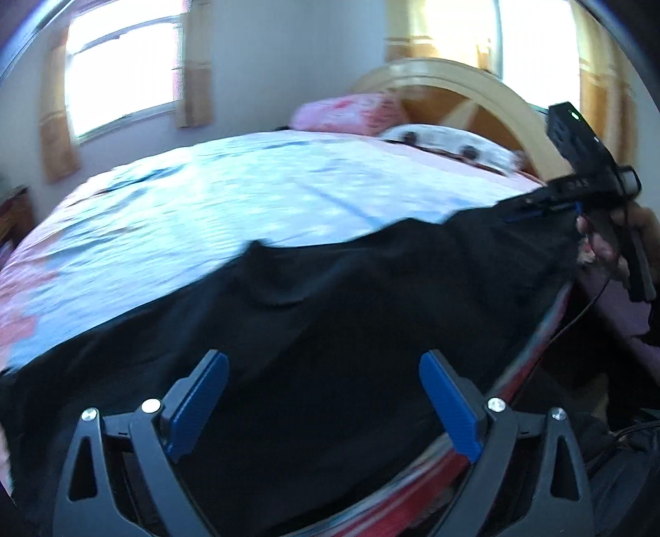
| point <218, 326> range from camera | 17.8 cm |
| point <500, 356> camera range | 17.2 cm |
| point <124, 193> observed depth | 47.6 cm |
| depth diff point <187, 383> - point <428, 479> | -3.9 cm |
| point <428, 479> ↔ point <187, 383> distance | 15.5 cm |
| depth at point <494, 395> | 15.4 cm |
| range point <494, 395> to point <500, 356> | 3.6 cm |
